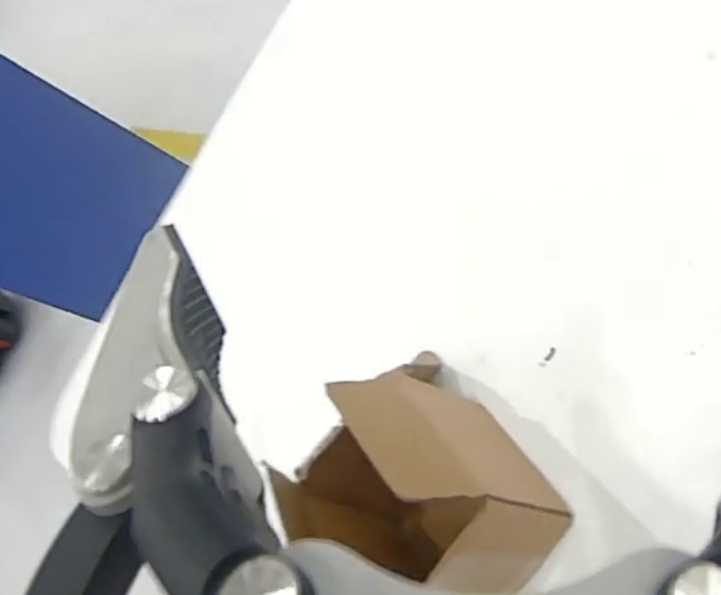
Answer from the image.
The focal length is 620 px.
[request] I want to know how far point (590,496) is from the camera.
[reply] 29.8 centimeters
[request] I want to know how far point (706,174) is from the camera.
[reply] 31.1 centimeters
[request] I want to know how far point (40,7) is from the camera.
[reply] 459.7 centimeters
[request] I want to know how far point (604,176) is from the camera.
[reply] 35.3 centimeters
[request] I want to know how far point (336,208) is from the camera.
[reply] 50.2 centimeters
[request] I want to know how far point (321,179) is from the camera.
[reply] 53.0 centimeters
[request] I need the actual distance from point (604,176) to point (706,174), not the on-screen one.
[reply] 6.0 centimeters
[request] From the camera, how far is point (198,117)?
[reply] 235.3 centimeters
